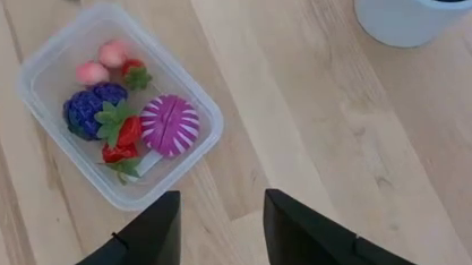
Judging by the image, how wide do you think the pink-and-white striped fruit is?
about 2.0 inches
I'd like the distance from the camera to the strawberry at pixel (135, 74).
about 14.0 inches
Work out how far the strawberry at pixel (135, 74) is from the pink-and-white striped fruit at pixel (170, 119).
about 2.8 inches
